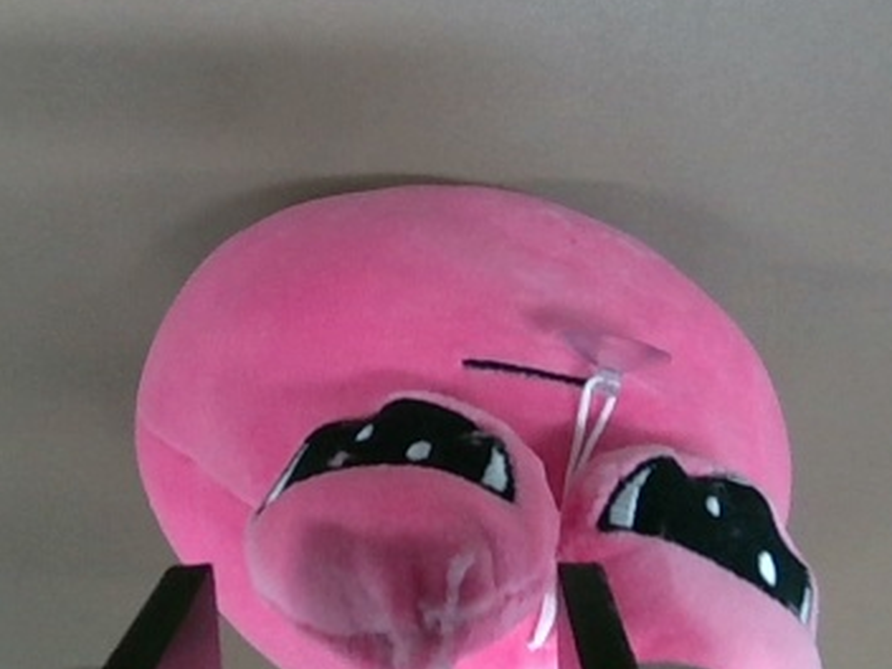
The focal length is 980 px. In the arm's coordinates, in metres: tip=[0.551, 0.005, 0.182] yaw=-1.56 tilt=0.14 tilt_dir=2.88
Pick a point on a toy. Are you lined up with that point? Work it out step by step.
Toy: pixel (419, 394)
Where the gripper would land: (384, 609)
Gap right in the image: about 0.003 m
Gap up in the image: about 0.021 m
Image right, in the arm's axes = (cos(yaw), sin(yaw)) = (cos(-1.56), sin(-1.56)) = (0.011, -1.000)
Image up, in the arm's axes = (-sin(yaw), cos(yaw)) = (1.000, 0.011)
Move = gap right * image right + gap up * image up = 0.003 * (0.011, -1.000) + 0.021 * (1.000, 0.011) = (0.021, -0.003) m
New position = tip + move = (0.551, 0.005) + (0.021, -0.003) = (0.572, 0.002) m
Distance to move = sqrt(0.021^2 + (-0.003)^2) = 0.021 m
Lined up (within 0.02 m)? 0.021 >= 0.02, so no
